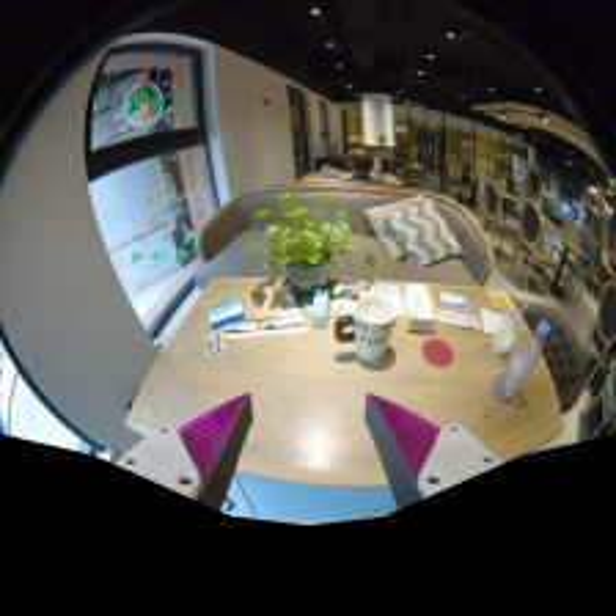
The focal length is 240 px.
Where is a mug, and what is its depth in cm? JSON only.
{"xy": [372, 339], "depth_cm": 48.7}
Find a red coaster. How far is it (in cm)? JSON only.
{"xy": [438, 353], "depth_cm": 53.7}
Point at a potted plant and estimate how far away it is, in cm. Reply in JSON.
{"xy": [303, 240], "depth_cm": 63.1}
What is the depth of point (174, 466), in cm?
6.4
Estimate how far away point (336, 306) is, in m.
0.705
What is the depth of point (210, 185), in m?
1.663
